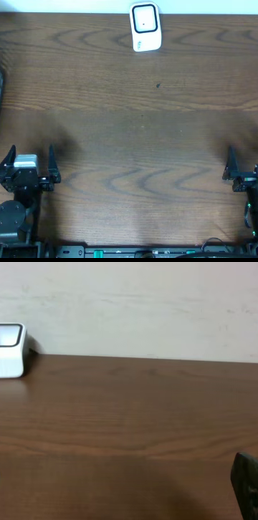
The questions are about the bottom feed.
which nearer the spot at 130,481 or the pale wall @ 134,305: the spot at 130,481
which nearer the spot at 82,389 or the spot at 109,473: the spot at 109,473
which nearer the spot at 191,314 or the spot at 116,487: the spot at 116,487
which nearer the spot at 70,435 or the spot at 46,486: the spot at 46,486
estimated 3D distance, the pale wall @ 134,305 to the spot at 130,481: 40.7 centimetres
